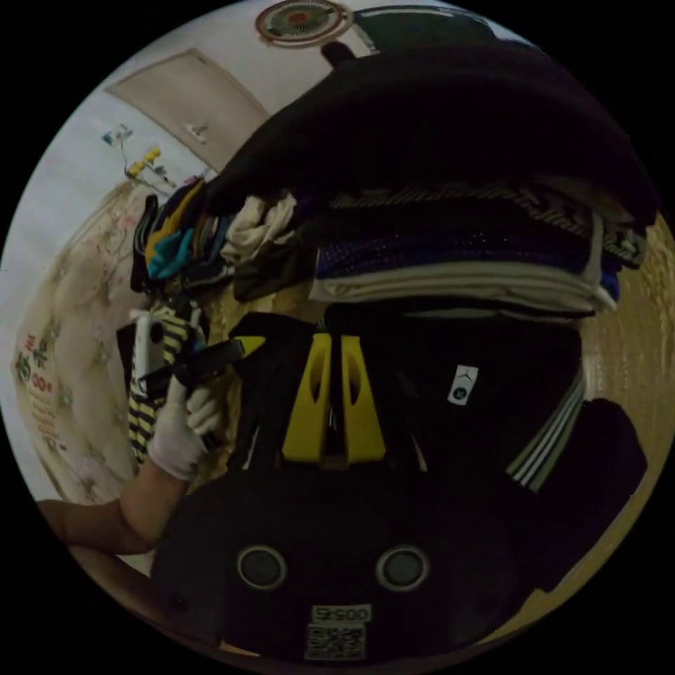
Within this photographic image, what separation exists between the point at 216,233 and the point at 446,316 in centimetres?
44.7

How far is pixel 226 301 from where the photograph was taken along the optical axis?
1.323 feet

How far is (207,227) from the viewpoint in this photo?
321mm

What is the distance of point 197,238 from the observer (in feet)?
0.992

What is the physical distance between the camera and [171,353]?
30.2cm

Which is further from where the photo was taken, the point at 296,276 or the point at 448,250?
the point at 296,276

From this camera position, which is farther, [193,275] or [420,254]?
[193,275]

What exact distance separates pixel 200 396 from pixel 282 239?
247mm

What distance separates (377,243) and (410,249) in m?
0.023

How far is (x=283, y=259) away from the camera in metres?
0.273

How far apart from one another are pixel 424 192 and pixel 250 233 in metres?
0.292

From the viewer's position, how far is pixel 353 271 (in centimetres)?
14.2

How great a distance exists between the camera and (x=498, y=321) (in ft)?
0.449

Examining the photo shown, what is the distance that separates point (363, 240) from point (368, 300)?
0.163ft

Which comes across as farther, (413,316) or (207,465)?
(207,465)

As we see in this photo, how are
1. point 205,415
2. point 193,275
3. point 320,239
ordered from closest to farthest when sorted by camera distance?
1. point 320,239
2. point 205,415
3. point 193,275

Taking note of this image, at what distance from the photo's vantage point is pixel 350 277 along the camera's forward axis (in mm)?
147

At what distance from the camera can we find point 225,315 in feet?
1.275

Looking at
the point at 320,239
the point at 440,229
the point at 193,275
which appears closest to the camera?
the point at 440,229

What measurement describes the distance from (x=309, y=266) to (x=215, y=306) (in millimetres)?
300

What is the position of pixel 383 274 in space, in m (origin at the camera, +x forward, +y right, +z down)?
(0.134, 0.035, -0.049)

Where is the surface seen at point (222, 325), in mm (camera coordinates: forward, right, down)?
(382, -240, -38)

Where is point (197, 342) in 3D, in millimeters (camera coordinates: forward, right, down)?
(358, -288, -2)
